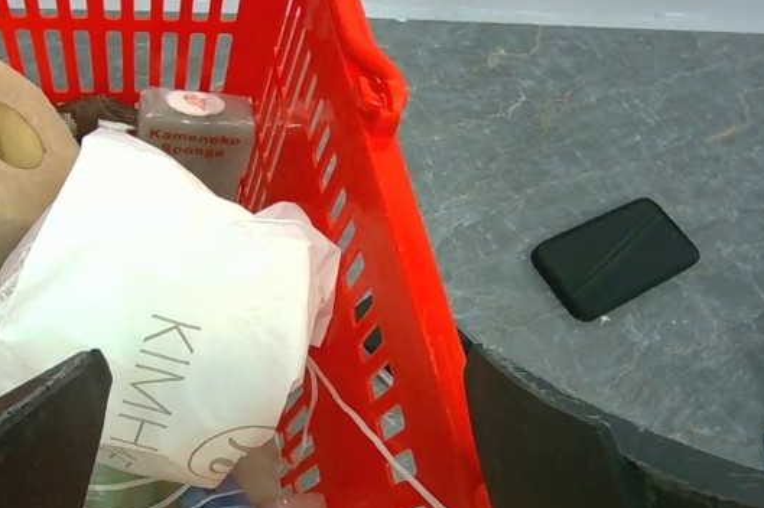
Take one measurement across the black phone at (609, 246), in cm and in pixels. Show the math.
Physical span ≈ 7.5 cm
Edge pixels: (594, 218), (636, 296)
Apparent span = √((636 − 594)² + (296 − 218)²) = 89 px
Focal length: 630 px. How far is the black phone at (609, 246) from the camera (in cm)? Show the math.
Depth = focal length × physical span / apparent span = 630 × 7.5 / 89 = 53.1 cm
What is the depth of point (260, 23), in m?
0.341
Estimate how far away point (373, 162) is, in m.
0.231
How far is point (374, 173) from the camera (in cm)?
23.0
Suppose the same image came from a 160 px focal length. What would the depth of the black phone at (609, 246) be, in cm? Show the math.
Depth = focal length × physical span / apparent span = 160 × 7.5 / 89 = 13.5 cm
